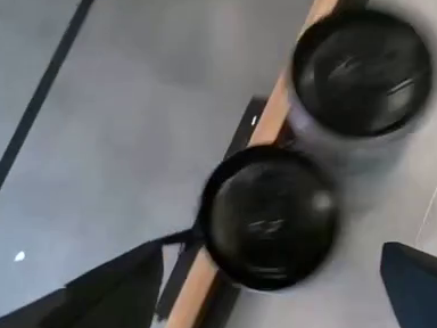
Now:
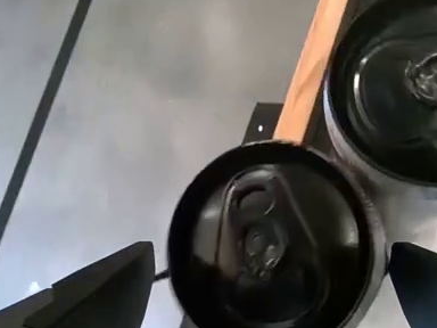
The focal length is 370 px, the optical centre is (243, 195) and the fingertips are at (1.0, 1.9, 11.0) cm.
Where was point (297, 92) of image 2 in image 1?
[280, 91]
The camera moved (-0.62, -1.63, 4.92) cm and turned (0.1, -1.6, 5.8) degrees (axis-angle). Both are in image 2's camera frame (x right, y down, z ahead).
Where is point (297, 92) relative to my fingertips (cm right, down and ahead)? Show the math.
Same point in image 1: (280, 91)
Lens distortion: small
With the camera's turn undone = (280, 91) rotated by (-0.1, 1.6, -5.8) degrees = (280, 88)
Disparity in x = 280 - 297 = -17 px
Pixels from centre = 280 - 243 = 37 px
Depth = (focal length * move right - pixels from centre * move ahead) / disparity = (370 * (-0.62) - 37 * 4.92) / (-17) = (-229.4 - 182.04) / (-17) = -411.44 / (-17) = 24.2 cm
Right of the camera = (x - centre x) * depth / focal length = (297 - 243) * 24.2 / 370 = 3.5 cm
Down from the camera = (y - centre y) * depth / focal length = (92 - 195) * 24.2 / 370 = -6.7 cm
Offset = (right, down, depth) - fingertips = (3.5, -6.7, 24.2) - (1.0, 1.9, 11.0) = (2.5, -8.6, 13.2) cm
Between the fingers? no
